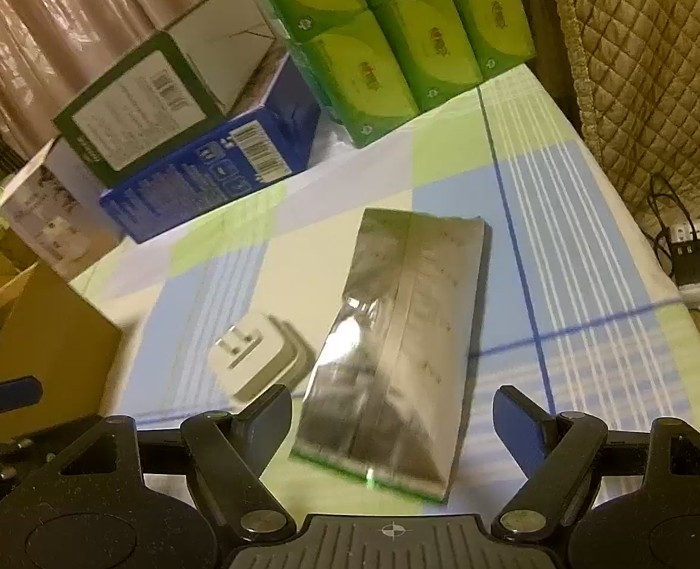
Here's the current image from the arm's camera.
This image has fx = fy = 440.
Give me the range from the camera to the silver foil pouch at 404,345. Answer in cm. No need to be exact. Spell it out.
twenty-three centimetres
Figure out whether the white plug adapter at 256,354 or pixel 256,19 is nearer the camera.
the white plug adapter at 256,354
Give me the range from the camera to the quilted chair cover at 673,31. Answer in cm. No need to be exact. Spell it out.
thirty-nine centimetres
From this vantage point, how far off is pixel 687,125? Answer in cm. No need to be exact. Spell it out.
forty-seven centimetres
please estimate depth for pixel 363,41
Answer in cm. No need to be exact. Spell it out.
thirty-eight centimetres
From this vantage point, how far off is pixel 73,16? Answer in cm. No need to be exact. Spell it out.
one hundred twelve centimetres
